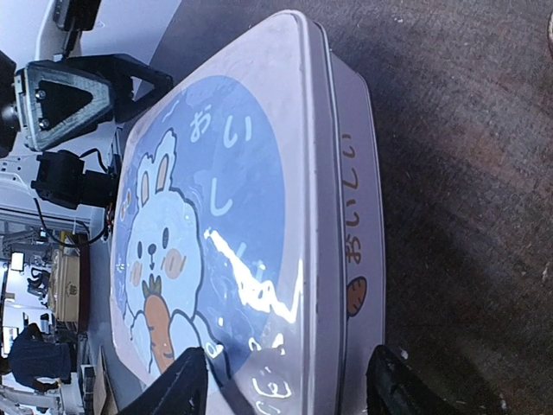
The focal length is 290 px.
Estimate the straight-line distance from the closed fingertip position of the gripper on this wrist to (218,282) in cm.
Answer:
3.7

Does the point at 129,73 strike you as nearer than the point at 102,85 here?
No

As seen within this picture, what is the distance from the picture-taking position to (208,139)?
0.376ft

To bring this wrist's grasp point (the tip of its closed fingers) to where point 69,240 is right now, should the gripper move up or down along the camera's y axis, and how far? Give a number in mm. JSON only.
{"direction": "down", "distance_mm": 44}

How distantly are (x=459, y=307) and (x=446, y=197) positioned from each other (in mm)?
44

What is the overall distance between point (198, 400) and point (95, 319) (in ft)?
2.096

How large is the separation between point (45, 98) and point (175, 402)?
0.676ft

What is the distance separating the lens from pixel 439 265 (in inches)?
4.09

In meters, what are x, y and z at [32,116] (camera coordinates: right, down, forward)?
(-0.179, -0.064, 0.152)

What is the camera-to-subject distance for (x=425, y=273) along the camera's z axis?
0.354ft

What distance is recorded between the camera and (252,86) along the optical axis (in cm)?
10.2

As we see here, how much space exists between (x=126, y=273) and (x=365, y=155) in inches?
5.78

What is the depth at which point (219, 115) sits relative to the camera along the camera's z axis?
0.113 m

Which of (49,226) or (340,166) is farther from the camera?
(49,226)

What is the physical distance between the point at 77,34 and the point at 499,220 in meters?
0.302

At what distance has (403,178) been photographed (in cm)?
12.1

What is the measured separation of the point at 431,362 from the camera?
9.7 cm

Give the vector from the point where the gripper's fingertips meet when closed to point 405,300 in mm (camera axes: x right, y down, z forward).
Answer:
(51, -14, 20)

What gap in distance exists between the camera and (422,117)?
0.386ft

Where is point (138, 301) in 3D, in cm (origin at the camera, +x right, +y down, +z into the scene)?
(-7.6, 5.2, 13.9)

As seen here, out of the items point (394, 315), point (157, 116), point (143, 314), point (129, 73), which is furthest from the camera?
point (129, 73)

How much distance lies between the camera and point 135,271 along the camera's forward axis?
147 mm

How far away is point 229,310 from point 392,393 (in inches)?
2.23

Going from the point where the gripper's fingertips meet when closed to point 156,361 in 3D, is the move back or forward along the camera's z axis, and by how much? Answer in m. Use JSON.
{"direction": "forward", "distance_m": 0.029}

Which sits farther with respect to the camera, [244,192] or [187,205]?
[187,205]

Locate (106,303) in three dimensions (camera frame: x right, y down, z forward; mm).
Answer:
(-322, 182, 456)

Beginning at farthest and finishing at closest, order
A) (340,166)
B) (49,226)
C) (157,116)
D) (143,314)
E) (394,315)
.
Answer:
1. (49,226)
2. (157,116)
3. (143,314)
4. (394,315)
5. (340,166)
